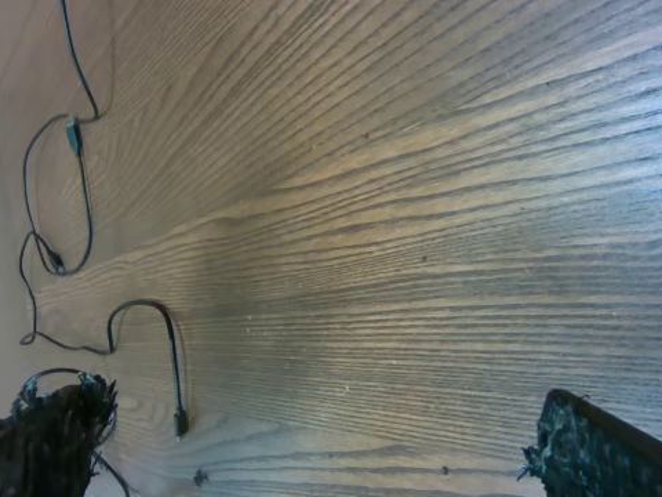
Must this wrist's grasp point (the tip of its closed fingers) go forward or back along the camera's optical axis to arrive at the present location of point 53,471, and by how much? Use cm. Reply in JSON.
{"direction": "back", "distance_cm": 1.7}

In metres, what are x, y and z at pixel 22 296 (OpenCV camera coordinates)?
(-0.575, 0.089, 0.821)

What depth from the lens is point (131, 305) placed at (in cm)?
48.2

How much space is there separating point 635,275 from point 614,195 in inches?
1.20

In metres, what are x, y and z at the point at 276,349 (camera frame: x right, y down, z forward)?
(-0.039, 0.071, 0.316)

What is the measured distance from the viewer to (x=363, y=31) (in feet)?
0.772

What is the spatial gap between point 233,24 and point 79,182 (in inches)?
13.99

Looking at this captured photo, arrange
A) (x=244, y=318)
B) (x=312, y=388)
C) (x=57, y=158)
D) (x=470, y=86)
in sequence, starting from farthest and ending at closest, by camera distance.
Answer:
(x=57, y=158) > (x=244, y=318) > (x=312, y=388) > (x=470, y=86)

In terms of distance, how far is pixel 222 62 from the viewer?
322 mm

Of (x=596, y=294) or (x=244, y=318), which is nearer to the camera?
(x=596, y=294)

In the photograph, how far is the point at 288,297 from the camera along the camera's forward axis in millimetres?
301

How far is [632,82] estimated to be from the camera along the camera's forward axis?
0.159 metres

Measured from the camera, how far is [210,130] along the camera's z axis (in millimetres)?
342

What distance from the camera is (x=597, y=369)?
177 mm

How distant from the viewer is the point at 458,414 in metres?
0.222

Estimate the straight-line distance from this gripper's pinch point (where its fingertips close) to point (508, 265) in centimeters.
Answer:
13.2

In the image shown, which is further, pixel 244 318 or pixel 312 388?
pixel 244 318

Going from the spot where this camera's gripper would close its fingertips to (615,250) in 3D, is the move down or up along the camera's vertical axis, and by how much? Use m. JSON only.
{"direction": "up", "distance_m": 0.034}

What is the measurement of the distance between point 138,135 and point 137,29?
9.6cm

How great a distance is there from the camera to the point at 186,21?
34.9 cm

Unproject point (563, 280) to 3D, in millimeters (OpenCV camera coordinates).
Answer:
(94, 13, 182)

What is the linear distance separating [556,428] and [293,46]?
25.1 centimetres

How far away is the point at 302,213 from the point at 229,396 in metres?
0.179

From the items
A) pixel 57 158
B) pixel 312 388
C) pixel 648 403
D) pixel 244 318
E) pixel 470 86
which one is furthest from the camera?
pixel 57 158

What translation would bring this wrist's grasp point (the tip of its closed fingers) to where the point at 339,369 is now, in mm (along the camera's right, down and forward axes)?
(7, 40, 181)

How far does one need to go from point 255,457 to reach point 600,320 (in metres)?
0.275

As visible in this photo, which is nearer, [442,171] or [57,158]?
[442,171]
